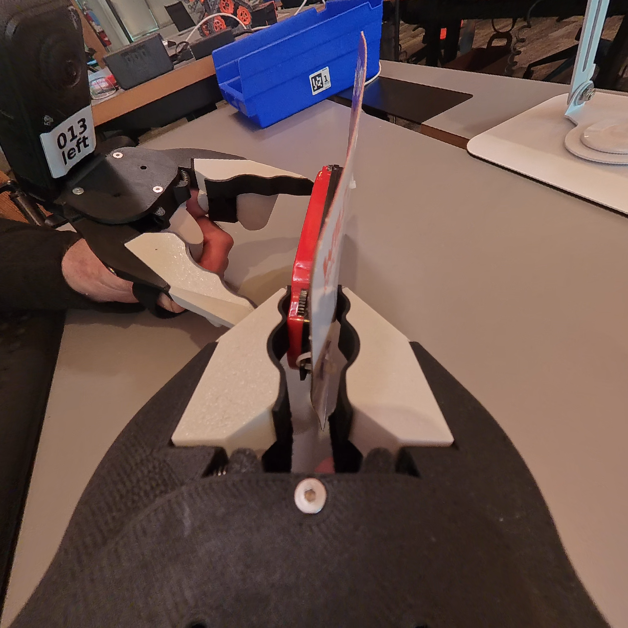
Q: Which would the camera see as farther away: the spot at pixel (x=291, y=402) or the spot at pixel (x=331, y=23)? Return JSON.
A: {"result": "spot at pixel (x=331, y=23)"}
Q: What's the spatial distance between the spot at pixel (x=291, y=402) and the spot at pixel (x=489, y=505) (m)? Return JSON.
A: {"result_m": 0.144}
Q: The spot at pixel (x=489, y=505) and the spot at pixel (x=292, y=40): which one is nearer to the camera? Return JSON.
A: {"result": "spot at pixel (x=489, y=505)"}
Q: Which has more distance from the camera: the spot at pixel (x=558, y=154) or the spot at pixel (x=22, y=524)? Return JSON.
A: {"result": "spot at pixel (x=558, y=154)"}
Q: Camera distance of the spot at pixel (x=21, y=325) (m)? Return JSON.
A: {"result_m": 0.282}
